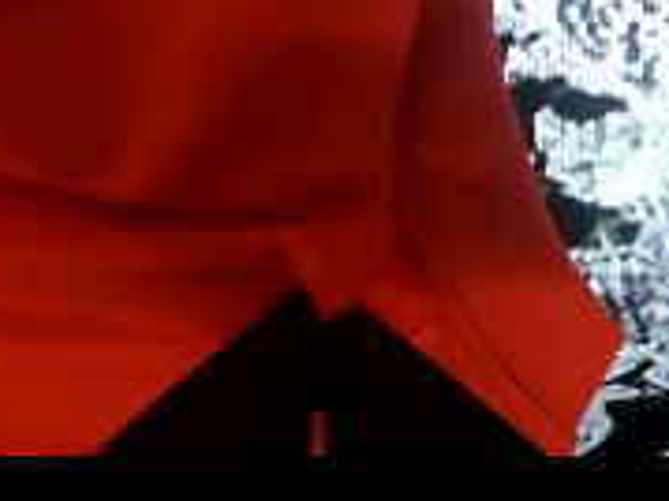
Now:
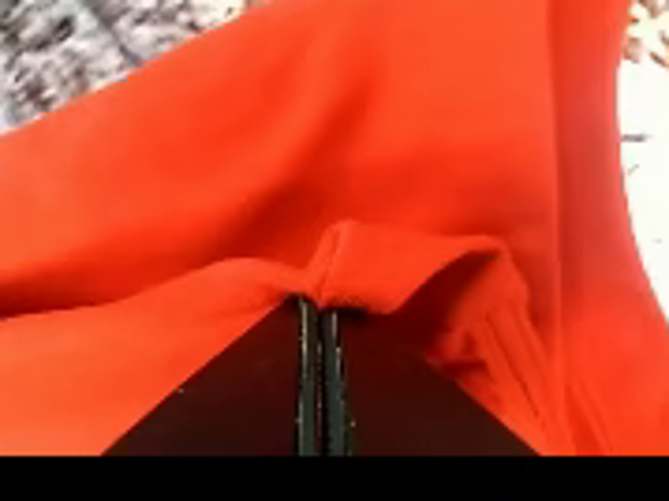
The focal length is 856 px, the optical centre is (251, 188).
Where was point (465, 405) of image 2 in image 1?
on the gripper
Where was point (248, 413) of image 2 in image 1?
on the gripper
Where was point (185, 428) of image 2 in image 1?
on the gripper
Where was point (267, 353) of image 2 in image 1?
on the gripper
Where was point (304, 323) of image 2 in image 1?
on the gripper
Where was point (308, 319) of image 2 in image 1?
on the gripper
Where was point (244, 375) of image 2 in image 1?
on the gripper
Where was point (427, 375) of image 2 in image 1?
on the gripper
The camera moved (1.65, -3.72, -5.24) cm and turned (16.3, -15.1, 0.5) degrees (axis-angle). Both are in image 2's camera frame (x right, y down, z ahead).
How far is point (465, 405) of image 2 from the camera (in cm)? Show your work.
Match in image 1: it moves with the camera, so can't triangulate
Depth by eye ≈ 11.2 cm
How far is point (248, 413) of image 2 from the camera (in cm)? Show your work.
Match in image 1: it moves with the camera, so can't triangulate
Depth by eye ≈ 10.9 cm
